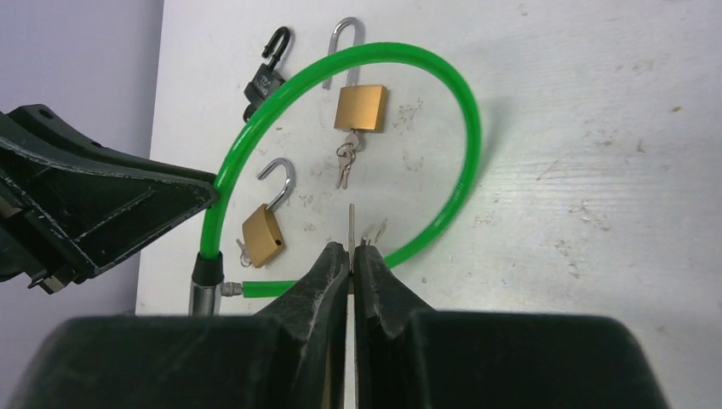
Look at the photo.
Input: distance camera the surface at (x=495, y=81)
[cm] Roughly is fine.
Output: 31
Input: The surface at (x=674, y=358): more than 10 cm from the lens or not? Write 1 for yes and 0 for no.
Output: 1
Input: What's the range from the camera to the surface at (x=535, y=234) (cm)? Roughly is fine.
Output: 28
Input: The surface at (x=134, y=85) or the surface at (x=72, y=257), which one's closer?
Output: surface at (x=72, y=257)
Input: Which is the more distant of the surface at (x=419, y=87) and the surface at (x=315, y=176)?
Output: surface at (x=315, y=176)
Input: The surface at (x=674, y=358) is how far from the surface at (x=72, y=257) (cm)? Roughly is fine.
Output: 37
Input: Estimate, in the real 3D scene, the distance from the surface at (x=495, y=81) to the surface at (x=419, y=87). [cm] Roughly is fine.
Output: 7
